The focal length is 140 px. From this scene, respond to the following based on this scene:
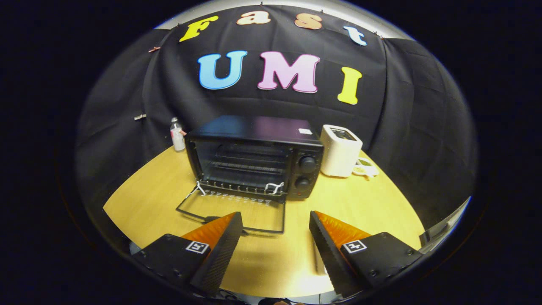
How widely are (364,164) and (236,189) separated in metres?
0.557

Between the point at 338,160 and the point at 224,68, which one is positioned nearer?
the point at 338,160

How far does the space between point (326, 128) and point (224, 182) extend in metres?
0.443

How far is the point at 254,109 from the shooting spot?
0.787m

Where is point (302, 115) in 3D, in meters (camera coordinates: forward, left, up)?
(0.810, -0.170, 0.302)

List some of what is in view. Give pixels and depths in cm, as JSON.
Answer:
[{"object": "table", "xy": [372, 207], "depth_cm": 33.0}]

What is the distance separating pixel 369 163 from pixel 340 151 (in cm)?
25.8

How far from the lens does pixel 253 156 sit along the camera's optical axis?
482 mm

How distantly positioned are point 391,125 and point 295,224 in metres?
1.017

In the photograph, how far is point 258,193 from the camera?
331 mm

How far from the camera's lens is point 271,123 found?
391 mm

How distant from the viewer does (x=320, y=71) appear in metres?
0.655

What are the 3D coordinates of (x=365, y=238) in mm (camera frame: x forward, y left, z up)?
(66, -64, -65)

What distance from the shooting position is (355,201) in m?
0.365

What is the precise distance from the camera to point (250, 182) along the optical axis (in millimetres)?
391

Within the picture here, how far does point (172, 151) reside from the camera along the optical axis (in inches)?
24.93

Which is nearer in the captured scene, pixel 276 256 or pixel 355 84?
pixel 276 256

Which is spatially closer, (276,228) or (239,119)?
(276,228)
